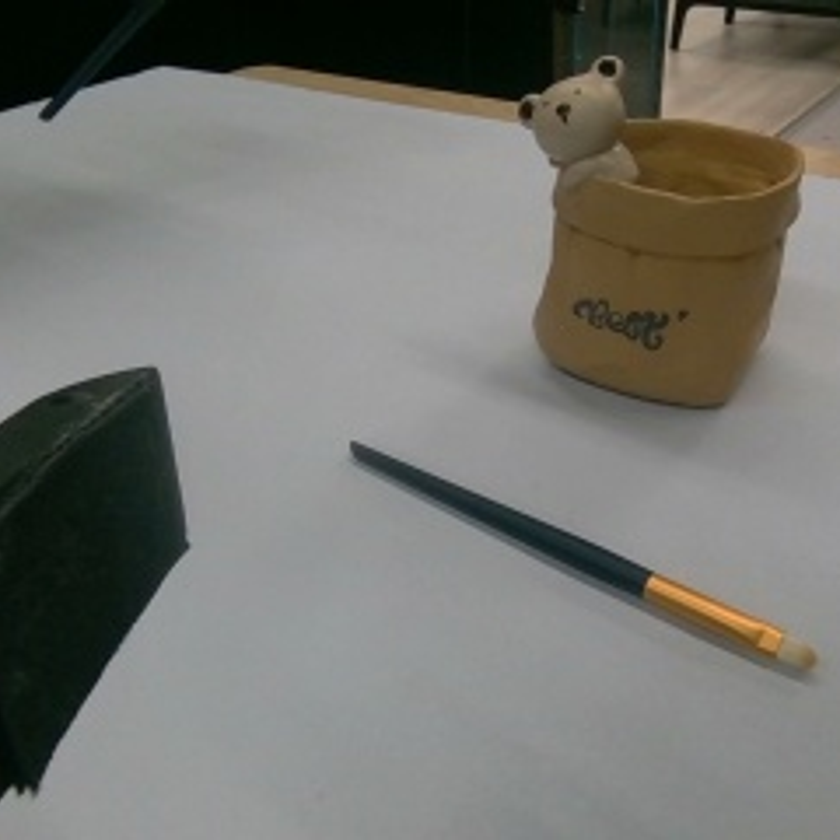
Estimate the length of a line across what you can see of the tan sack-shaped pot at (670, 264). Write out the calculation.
Physical size ≈ 9.7 cm
Opposite edges: (599, 384), (669, 120)
Apparent size = sqrt((669 - 599)^2 + (384 - 120)^2) = 273 px
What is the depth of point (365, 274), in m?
0.36
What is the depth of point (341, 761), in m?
0.17
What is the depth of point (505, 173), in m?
0.45
